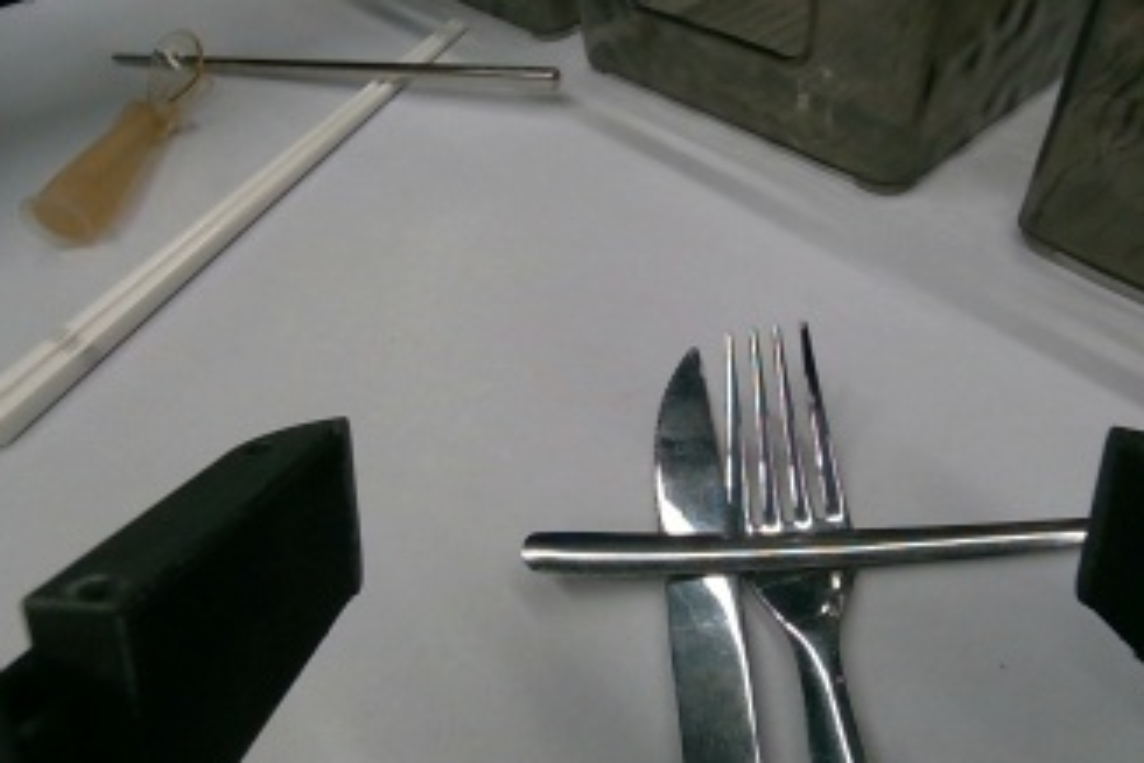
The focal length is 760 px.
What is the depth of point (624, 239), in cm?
22.6
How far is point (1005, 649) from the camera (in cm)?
13.5
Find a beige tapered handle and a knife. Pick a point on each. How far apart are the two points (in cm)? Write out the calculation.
Beige tapered handle: at (75, 204), depth ≈ 25.6 cm
Knife: at (704, 614), depth ≈ 14.3 cm
Offset across the image ≈ 22.9 cm
Depth offset = 25.6 - 14.3 = 11.3 cm
Total distance = √(offset across the image² + depth offset²) = √(22.9² + 11.3²) = 25.5 cm
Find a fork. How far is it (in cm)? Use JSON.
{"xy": [802, 596], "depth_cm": 14.3}
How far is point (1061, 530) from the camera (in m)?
0.146
